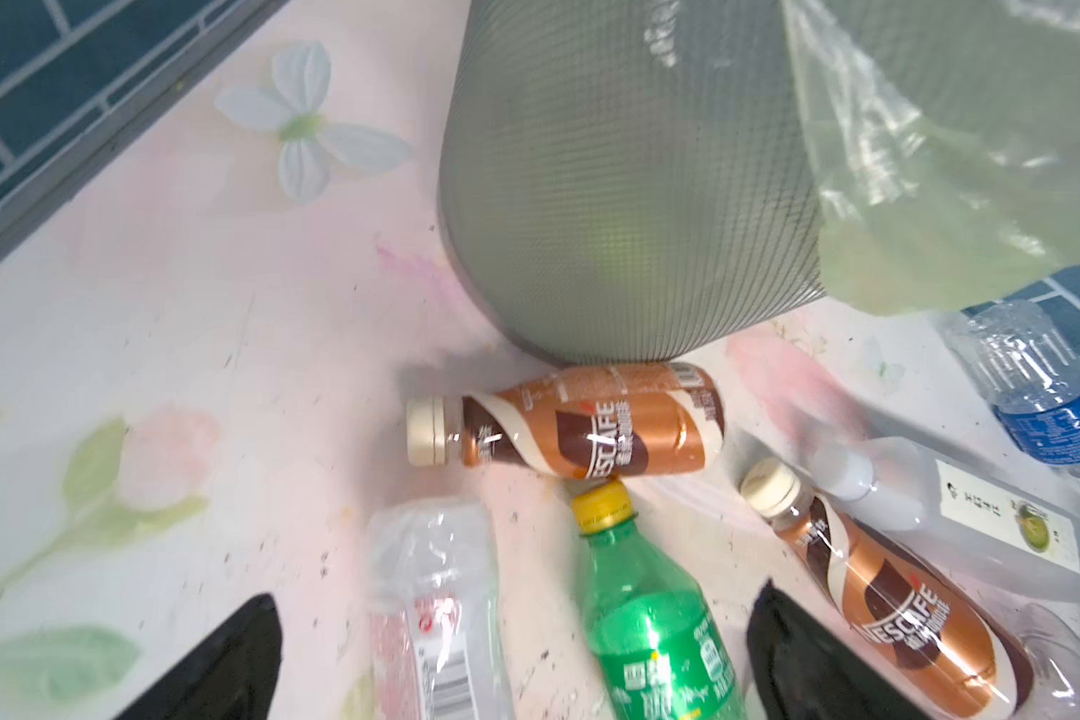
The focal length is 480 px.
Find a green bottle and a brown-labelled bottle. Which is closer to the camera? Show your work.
Green bottle: pixel (656, 644), depth ≈ 20.7 cm
Brown-labelled bottle: pixel (613, 418), depth ≈ 23.9 cm
Comparison: 20.7 < 23.9
Closer: green bottle
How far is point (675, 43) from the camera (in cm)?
11.8
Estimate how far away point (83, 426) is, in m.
0.225
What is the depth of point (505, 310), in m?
0.276
